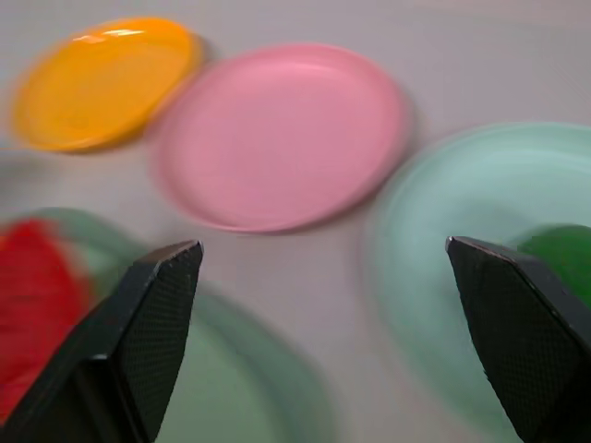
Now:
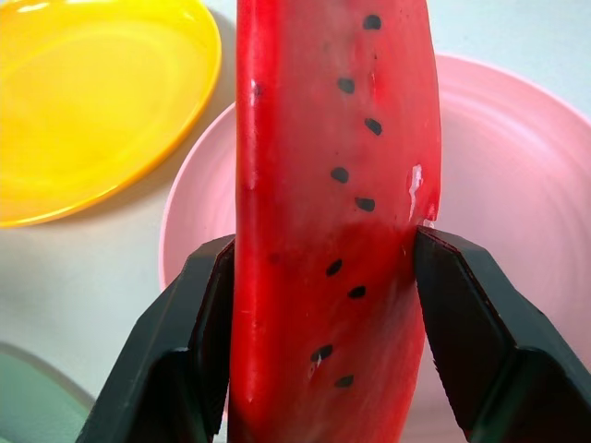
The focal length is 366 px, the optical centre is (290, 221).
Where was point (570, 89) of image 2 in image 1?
[402, 72]
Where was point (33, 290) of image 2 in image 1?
[80, 197]
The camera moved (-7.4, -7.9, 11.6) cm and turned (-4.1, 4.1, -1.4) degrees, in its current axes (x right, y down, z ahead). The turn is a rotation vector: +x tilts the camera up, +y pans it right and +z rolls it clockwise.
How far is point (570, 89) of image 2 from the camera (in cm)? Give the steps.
Same point in image 1: (402, 72)
Lens distortion: small
Corrected for the turn = (402, 72) rotated by (4.1, -4.1, 1.4) degrees = (381, 46)
Shift in x = 381 - 570 = -189 px
Pixels from centre = 381 - 290 = 91 px
Depth = (focal length * move right - pixels from centre * move ahead) / shift = (366 * (-7.4) - 91 * 11.6) / (-189) = (-2708.4 - 1055.6) / (-189) = -3764 / (-189) = 19.9 cm
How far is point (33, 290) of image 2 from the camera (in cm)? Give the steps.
Same point in image 1: (80, 197)
Lens distortion: small
Corrected for the turn = (80, 197) rotated by (4.1, -4.1, 1.4) degrees = (43, 163)
Shift in y = 163 - 290 = -127 px
Pixels from centre = 163 - 221 = -58 px
Depth = (focal length * move down - pixels from centre * move ahead) / shift = (366 * (-7.9) - (-58) * 11.6) / (-127) = (-2891.4 - (-672.8)) / (-127) = -2218.6 / (-127) = 17.5 cm
